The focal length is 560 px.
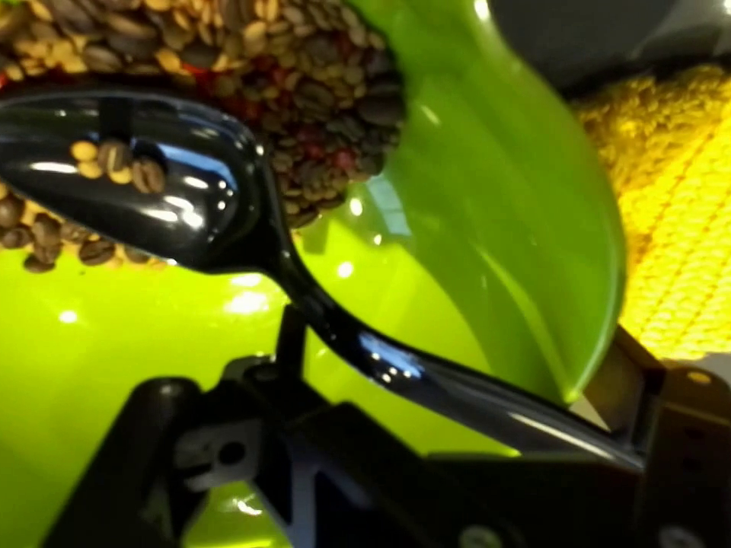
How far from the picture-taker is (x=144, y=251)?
0.540 ft

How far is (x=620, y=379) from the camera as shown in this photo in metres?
0.138

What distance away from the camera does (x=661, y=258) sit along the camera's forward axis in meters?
0.236

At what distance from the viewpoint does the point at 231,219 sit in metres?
0.159

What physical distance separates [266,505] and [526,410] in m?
0.065

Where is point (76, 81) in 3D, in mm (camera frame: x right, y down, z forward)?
(-76, -51, 144)

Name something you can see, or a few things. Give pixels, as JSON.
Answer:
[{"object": "black spoon", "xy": [323, 309]}, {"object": "green bowl", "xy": [539, 250]}]

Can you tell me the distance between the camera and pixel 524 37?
0.562ft

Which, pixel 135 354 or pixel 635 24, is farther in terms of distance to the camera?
pixel 135 354

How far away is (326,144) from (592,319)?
91 mm

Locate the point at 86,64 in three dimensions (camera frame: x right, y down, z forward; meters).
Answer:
(-0.073, -0.055, 0.143)

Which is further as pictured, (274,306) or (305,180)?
(274,306)

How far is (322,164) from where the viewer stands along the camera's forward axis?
17.5cm

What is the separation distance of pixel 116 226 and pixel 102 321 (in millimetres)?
58

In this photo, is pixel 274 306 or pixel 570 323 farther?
pixel 274 306

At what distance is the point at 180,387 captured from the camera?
109 millimetres

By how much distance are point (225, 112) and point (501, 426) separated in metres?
0.109

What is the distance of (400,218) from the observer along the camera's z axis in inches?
7.44
